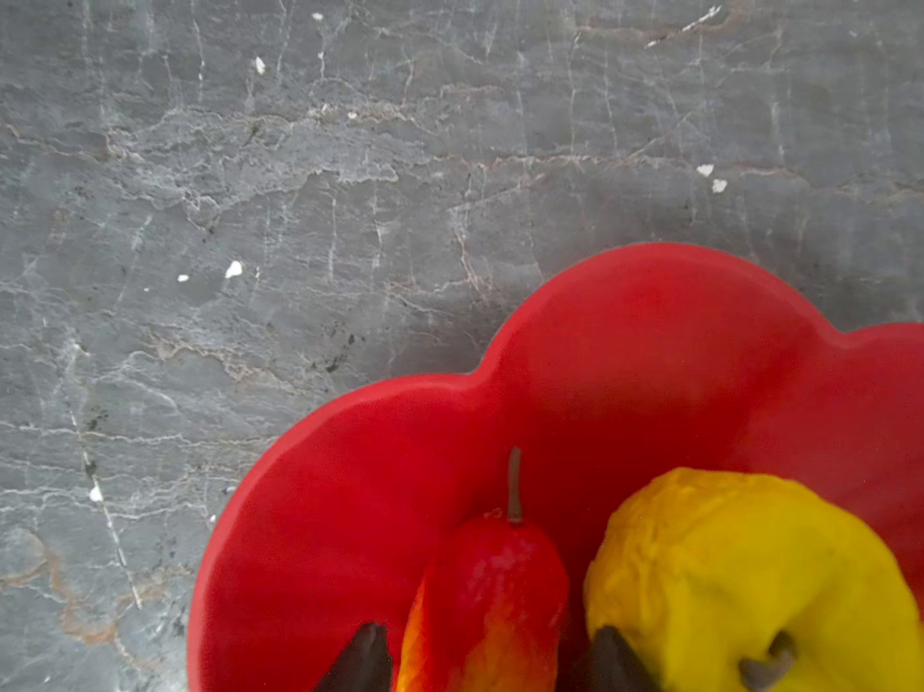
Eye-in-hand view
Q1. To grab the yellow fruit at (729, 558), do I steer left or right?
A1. right

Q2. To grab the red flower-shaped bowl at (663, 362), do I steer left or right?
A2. right

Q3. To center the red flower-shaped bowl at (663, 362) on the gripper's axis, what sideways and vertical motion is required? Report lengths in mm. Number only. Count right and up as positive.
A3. [46, 40]

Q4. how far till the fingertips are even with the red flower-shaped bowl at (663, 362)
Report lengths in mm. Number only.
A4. 47

